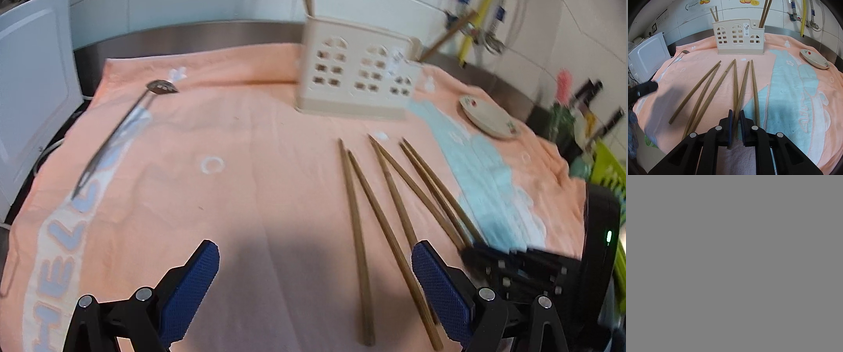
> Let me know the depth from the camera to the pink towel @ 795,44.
306 millimetres
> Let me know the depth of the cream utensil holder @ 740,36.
245 millimetres
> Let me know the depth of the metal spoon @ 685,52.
373 millimetres
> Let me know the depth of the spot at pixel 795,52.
306 millimetres
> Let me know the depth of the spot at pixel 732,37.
254 millimetres
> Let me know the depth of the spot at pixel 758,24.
235 millimetres
